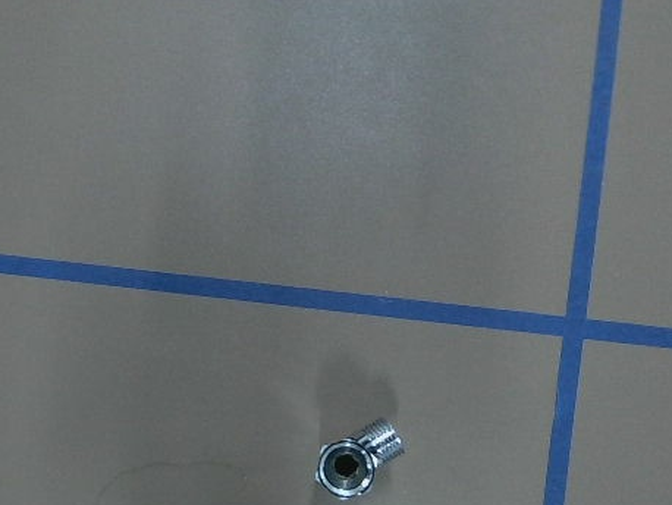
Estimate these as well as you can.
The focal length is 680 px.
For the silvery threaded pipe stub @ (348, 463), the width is 2.1 cm.
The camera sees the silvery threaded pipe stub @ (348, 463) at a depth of 29.9 cm.
